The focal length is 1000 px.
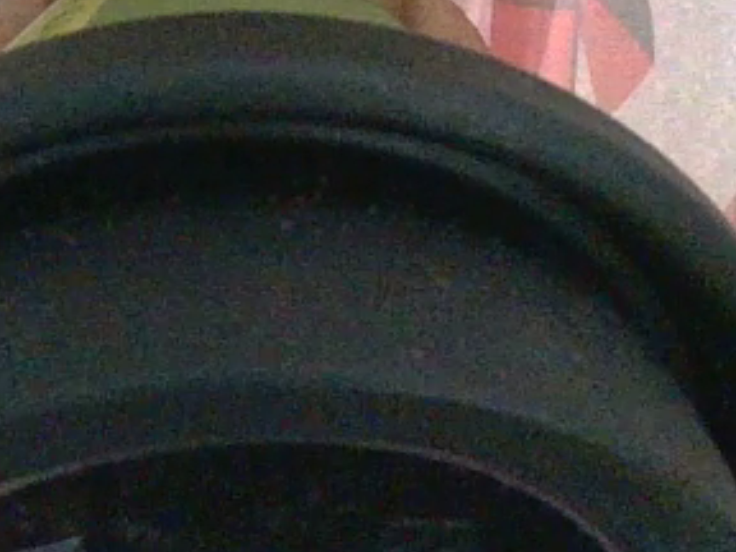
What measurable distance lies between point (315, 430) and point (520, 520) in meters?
0.016

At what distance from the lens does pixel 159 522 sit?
61 mm

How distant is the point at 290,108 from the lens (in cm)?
6.1

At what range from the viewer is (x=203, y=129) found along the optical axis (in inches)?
2.40

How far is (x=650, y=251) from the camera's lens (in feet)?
0.228

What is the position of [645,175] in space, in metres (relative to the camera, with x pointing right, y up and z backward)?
(0.017, 0.007, -0.066)

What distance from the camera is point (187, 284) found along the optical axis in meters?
0.056

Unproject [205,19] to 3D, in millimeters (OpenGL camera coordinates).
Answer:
(-11, 17, -63)

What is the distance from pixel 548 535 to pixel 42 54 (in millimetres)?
43

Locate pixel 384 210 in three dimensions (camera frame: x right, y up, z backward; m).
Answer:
(0.001, 0.004, -0.064)

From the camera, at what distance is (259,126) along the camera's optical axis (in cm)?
6.1

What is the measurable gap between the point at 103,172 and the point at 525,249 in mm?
28

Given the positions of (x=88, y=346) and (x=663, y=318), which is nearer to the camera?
(x=88, y=346)

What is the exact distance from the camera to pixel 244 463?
59mm

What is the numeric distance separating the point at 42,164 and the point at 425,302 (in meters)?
0.025

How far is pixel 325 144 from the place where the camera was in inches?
2.49

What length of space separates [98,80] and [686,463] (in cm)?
4.1

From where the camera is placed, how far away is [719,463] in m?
0.068
